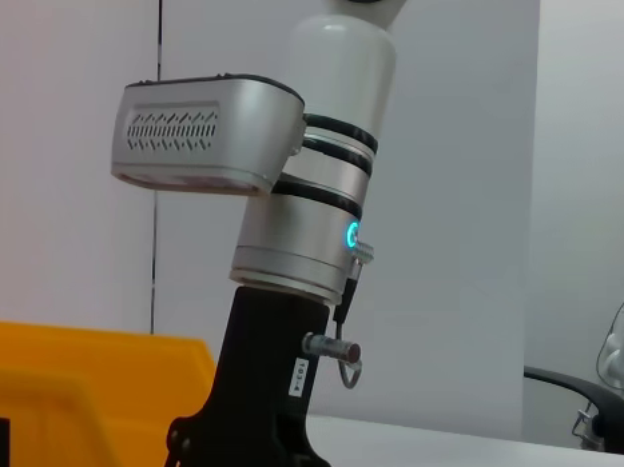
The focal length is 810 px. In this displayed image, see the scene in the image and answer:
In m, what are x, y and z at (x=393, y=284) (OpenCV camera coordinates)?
(0.084, 0.053, 0.838)

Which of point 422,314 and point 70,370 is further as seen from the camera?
point 422,314

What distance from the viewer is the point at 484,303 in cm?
81.5

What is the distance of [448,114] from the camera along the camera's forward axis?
824 millimetres

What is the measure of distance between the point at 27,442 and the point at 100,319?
406 millimetres

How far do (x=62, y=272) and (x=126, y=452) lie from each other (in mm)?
272

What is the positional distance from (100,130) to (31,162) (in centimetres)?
11.2

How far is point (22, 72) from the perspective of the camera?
0.697 m

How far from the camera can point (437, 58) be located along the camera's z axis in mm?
826

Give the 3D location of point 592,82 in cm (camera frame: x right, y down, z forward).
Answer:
(80.4, -43.6, 240.1)

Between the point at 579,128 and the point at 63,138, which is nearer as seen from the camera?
the point at 63,138

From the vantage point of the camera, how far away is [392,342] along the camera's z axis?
0.838 meters

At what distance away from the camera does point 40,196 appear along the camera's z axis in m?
0.725

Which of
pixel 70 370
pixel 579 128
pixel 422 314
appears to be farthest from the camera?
pixel 579 128

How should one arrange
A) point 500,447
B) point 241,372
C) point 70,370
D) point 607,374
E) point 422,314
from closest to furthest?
point 241,372
point 70,370
point 500,447
point 422,314
point 607,374

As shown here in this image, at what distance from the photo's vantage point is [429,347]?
82.8 centimetres

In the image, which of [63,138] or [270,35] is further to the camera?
[270,35]

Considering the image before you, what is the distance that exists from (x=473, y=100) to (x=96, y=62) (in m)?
0.374

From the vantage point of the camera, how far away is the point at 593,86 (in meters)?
2.400

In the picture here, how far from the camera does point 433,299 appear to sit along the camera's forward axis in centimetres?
82.7

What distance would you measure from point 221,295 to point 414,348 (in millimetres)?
218

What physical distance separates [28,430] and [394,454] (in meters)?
0.373

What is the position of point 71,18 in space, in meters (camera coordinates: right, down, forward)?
(-0.224, -0.201, 0.757)
